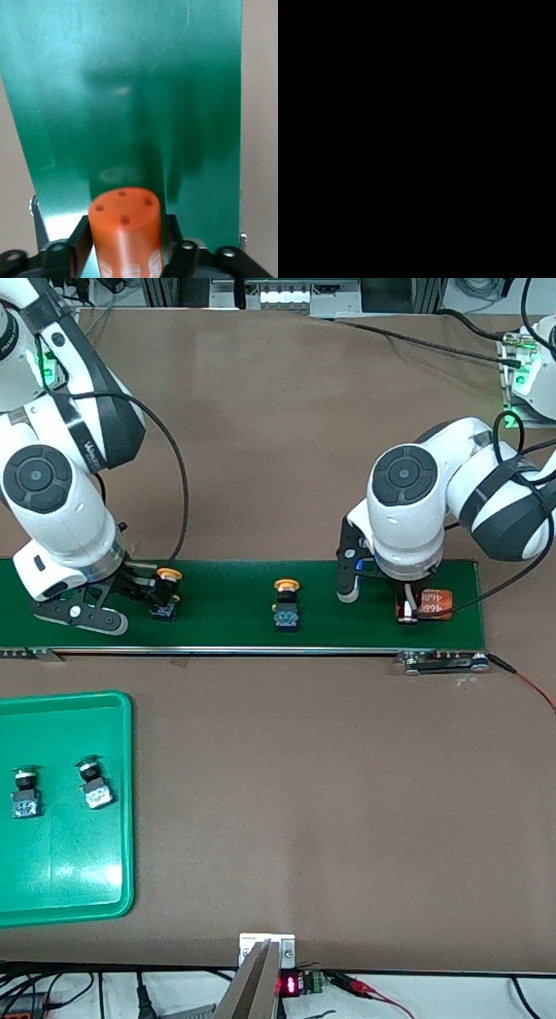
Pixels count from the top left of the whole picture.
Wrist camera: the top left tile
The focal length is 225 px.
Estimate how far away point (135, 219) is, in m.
0.129
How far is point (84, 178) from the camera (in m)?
0.155
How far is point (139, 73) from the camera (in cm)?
13.4
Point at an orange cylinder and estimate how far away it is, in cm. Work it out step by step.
Position in the image: (124, 225)
Opposite edges: (91, 235), (162, 231)
Size in pixels = sqrt((162 - 91)**2 + (235 - 231)**2) = 71 px
Real size ~ 4.3 cm
Distance from the camera = focal length * real size / size in pixels = 225 * 4.3 / 71 = 13.6 cm
